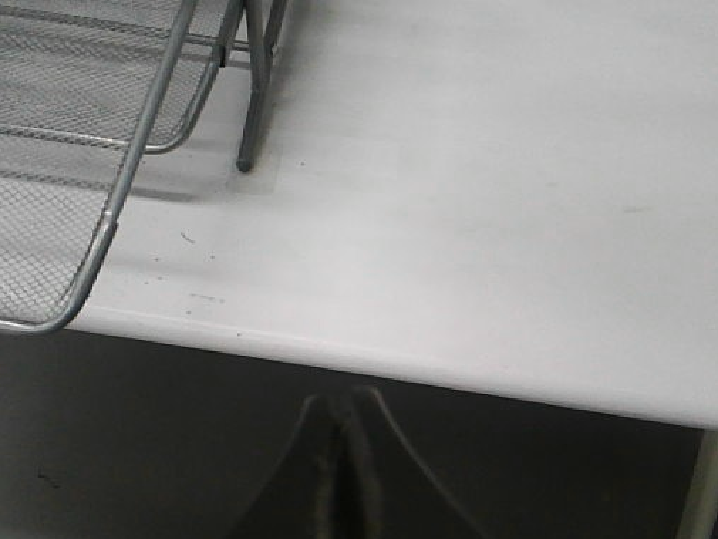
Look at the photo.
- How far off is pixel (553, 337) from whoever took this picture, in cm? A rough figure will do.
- 39 centimetres
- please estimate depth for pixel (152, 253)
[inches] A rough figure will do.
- 16 inches
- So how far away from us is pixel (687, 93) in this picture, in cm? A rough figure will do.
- 48 centimetres
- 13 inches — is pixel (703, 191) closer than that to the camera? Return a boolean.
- False
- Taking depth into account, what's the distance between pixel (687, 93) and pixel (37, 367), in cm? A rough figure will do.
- 107 centimetres
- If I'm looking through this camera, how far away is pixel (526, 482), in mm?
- 1022 millimetres
